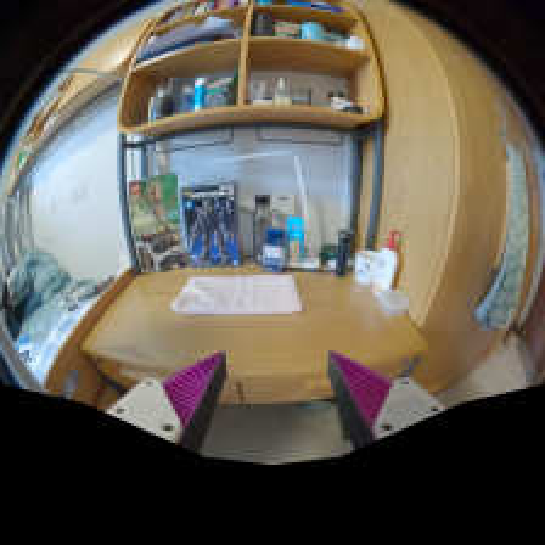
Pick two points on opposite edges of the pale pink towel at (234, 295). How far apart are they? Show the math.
True size ~ 35.1 cm
Edges: (178, 295), (298, 295)
Size in the image = 298 - 178 = 120 px
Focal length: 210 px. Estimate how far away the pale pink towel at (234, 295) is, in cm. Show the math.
Depth = focal length * true size / size in the image = 210 * 35.1 / 120 = 61.4 cm
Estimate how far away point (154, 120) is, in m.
0.45
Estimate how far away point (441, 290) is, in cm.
39.9
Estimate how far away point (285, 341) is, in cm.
45.4
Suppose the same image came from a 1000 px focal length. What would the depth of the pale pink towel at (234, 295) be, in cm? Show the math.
Depth = focal length * true size / size in the image = 1000 * 35.1 / 120 = 292.5 cm
